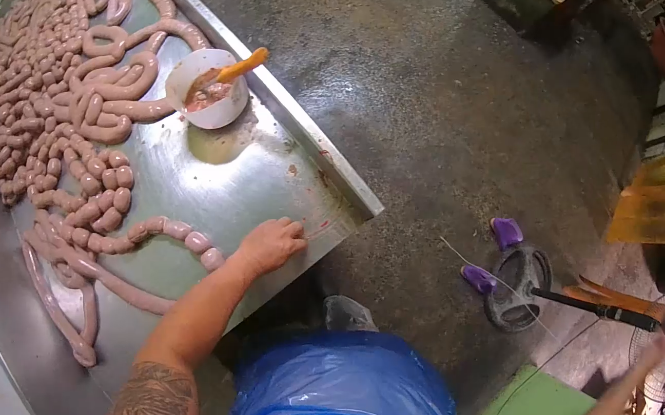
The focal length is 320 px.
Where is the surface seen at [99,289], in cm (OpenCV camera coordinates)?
(-56.6, 19.7, 59.2)

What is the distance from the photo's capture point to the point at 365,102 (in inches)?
59.59

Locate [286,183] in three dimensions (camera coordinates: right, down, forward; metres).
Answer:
(-0.094, -0.049, 0.633)

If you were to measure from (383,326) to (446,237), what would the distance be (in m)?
0.531

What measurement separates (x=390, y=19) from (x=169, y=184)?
5.211ft

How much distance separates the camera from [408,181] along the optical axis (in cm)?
147.1

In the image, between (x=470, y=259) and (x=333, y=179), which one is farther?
(x=470, y=259)

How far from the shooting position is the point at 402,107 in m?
1.527

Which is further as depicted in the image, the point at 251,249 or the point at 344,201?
the point at 344,201

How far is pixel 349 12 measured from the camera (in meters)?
1.578

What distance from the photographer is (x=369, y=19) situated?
1.585 meters

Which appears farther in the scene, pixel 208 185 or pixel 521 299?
pixel 521 299

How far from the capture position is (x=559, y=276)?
139.8 cm

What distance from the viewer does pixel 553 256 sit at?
4.699ft

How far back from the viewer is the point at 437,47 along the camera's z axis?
1.588 m

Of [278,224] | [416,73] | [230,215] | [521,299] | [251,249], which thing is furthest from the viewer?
[416,73]

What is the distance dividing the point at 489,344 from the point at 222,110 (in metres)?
1.649

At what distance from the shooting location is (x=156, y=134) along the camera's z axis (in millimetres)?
641

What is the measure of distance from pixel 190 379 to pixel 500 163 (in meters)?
1.693

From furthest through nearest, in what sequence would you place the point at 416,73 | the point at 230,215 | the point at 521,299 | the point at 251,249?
the point at 416,73 → the point at 521,299 → the point at 230,215 → the point at 251,249

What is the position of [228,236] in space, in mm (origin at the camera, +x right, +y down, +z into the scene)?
(-212, 58, 619)

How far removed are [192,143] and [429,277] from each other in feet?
3.964

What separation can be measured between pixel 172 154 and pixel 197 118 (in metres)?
0.123
